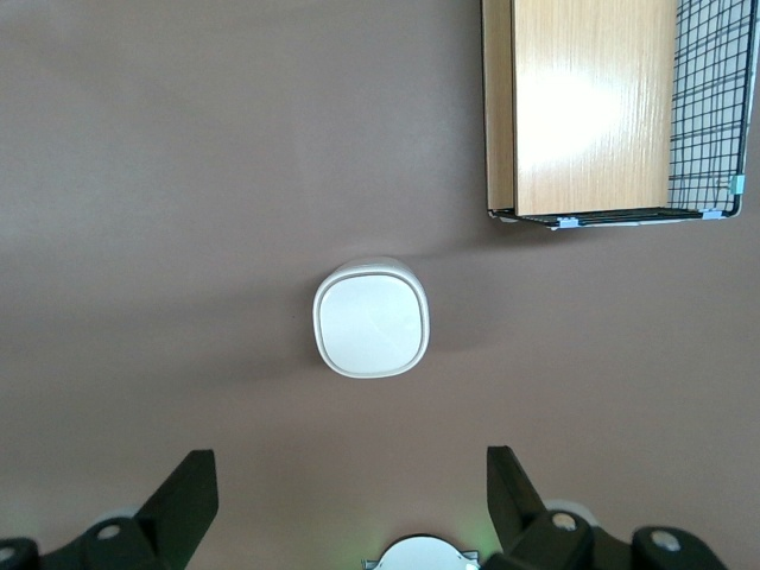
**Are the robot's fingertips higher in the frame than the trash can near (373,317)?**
No

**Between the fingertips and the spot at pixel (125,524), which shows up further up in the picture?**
The fingertips

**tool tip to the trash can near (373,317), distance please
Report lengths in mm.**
Approx. 378 millimetres

